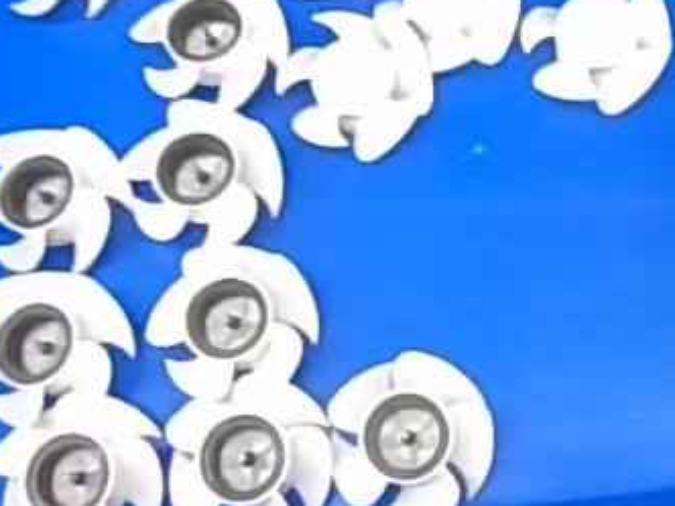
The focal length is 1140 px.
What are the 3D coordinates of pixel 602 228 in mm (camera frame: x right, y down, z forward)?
(80, -7, 335)

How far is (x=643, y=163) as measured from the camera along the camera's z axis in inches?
13.24

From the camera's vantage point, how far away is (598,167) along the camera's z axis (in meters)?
0.339

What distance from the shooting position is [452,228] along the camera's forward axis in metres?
0.343

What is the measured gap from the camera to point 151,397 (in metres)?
0.334

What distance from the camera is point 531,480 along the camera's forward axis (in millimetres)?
315

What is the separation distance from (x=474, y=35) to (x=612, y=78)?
4.4 centimetres

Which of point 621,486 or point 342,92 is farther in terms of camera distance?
point 342,92

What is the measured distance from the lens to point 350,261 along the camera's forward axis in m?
0.341

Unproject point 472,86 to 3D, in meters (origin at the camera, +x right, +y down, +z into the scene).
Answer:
(0.042, -0.052, 0.348)

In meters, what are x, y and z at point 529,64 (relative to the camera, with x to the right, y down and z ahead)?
(0.059, -0.058, 0.345)

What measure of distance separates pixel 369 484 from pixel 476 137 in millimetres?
110

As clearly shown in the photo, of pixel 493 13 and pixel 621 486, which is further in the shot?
pixel 493 13

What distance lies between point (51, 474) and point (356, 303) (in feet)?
0.313

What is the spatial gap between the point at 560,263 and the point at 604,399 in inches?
1.68

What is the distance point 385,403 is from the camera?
309 millimetres

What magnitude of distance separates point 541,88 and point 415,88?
3.9 cm

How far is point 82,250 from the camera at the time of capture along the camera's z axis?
13.75 inches

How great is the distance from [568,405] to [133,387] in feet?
0.404

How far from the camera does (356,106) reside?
0.342 metres
